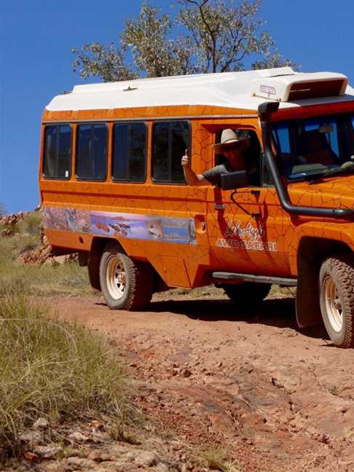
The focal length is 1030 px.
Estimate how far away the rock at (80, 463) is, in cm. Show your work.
Opposite edges: (65, 463), (95, 463)
Real size ≈ 17.3 cm
Apparent size = 95 - 65 = 30 px
Distance = focal length * real size / apparent size = 1030 * 17.3 / 30 = 594.0 cm
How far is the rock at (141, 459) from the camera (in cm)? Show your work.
Opposite edges: (127, 459), (158, 459)
Real size ≈ 18.9 cm
Apparent size = 158 - 127 = 31 px
Distance = focal length * real size / apparent size = 1030 * 18.9 / 31 = 628.0 cm
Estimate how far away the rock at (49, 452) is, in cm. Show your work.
Opposite edges: (34, 452), (61, 448)
Real size ≈ 16.3 cm
Apparent size = sqrt((61 - 34)^2 + (452 - 448)^2) = 27 px
Distance = focal length * real size / apparent size = 1030 * 16.3 / 27 = 621.8 cm
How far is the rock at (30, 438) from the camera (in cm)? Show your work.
Opposite edges: (19, 438), (43, 438)
Real size ≈ 14.5 cm
Apparent size = 43 - 19 = 24 px
Distance = focal length * real size / apparent size = 1030 * 14.5 / 24 = 622.3 cm
